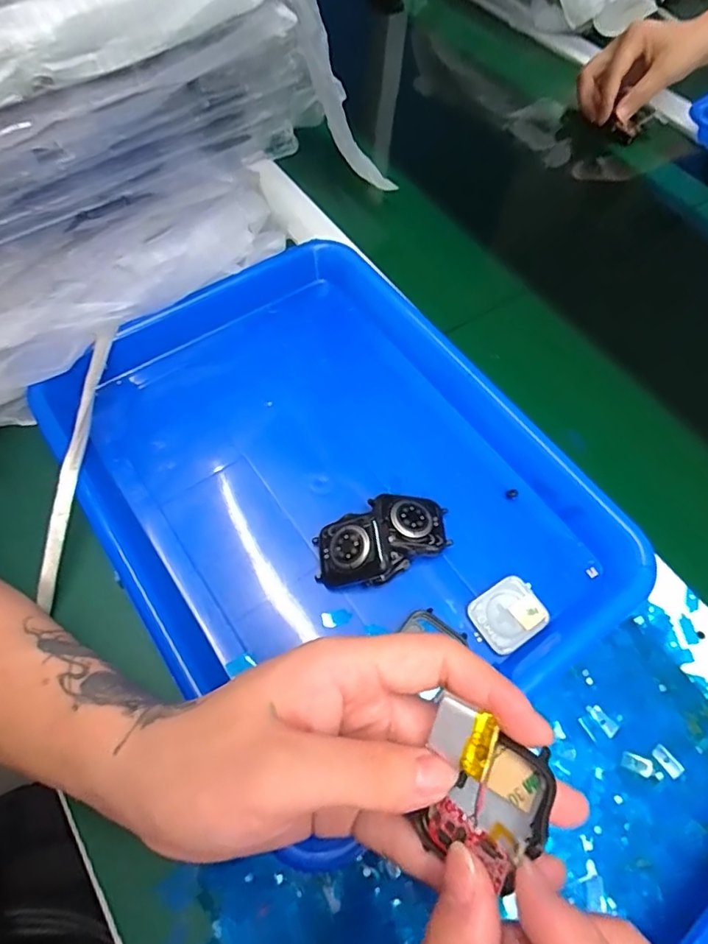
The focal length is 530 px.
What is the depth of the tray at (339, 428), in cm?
34.1
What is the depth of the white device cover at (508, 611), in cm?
30.1
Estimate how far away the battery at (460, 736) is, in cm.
17.7
